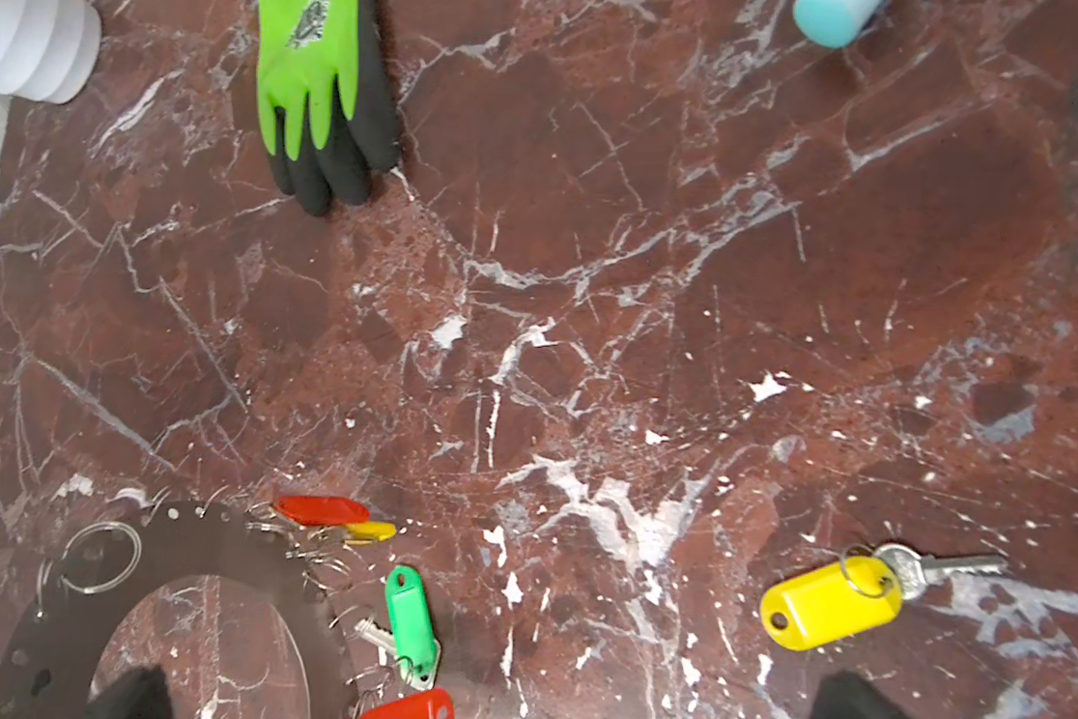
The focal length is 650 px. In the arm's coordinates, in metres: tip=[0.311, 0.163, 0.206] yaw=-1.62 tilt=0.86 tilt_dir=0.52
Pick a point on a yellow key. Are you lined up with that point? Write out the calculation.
Yellow key: pixel (842, 598)
Where the gripper would land if lowered straight down: (733, 564)
Offset right in the image ≈ 0.037 m
Offset up in the image ≈ -0.009 m
Image right, in the arm's axes = (cos(yaw), sin(yaw)) = (cos(-1.62), sin(-1.62)) = (-0.049, -0.999)
Image up, in the arm's axes = (-sin(yaw), cos(yaw)) = (0.999, -0.049)
Move = offset right × image right + offset up × image up = 0.037 × (-0.049, -0.999) + (-0.009) × (0.999, -0.049) = (-0.011, -0.037) m
Goal = tip + move = (0.311, 0.163) + (-0.011, -0.037) = (0.300, 0.126) m
Distance to move = √((-0.011)² + (-0.037)²) = 0.039 m
Lined up (within 0.02 m)? 0.039 ≥ 0.02, so no
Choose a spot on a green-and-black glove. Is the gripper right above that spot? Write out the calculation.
Green-and-black glove: pixel (326, 107)
Where the gripper would land if lowered straight down: (733, 564)
Offset right in the image ≈ -0.203 m
Offset up in the image ≈ 0.232 m
Image right, in the arm's axes = (cos(yaw), sin(yaw)) = (cos(-1.62), sin(-1.62)) = (-0.049, -0.999)
Image up, in the arm's axes = (-sin(yaw), cos(yaw)) = (0.999, -0.049)
Move = offset right × image right + offset up × image up = -0.203 × (-0.049, -0.999) + 0.232 × (0.999, -0.049) = (0.242, 0.191) m
Goal = tip + move = (0.311, 0.163) + (0.242, 0.191) = (0.553, 0.354) m
Distance to move = √(0.242² + 0.191²) = 0.308 m
Lined up (within 0.02 m)? 0.308 ≥ 0.02, so no
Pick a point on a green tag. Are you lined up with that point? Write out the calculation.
Green tag: pixel (411, 626)
Where the gripper would land if lowered straight down: (733, 564)
Offset right in the image ≈ -0.150 m
Offset up in the image ≈ -0.033 m
Image right, in the arm's axes = (cos(yaw), sin(yaw)) = (cos(-1.62), sin(-1.62)) = (-0.049, -0.999)
Image up, in the arm's axes = (-sin(yaw), cos(yaw)) = (0.999, -0.049)
Move = offset right × image right + offset up × image up = -0.150 × (-0.049, -0.999) + (-0.033) × (0.999, -0.049) = (-0.026, 0.151) m
Goal = tip + move = (0.311, 0.163) + (-0.026, 0.151) = (0.285, 0.314) m
Distance to move = √((-0.026)² + 0.151²) = 0.153 m
Lined up (within 0.02 m)? 0.153 ≥ 0.02, so no
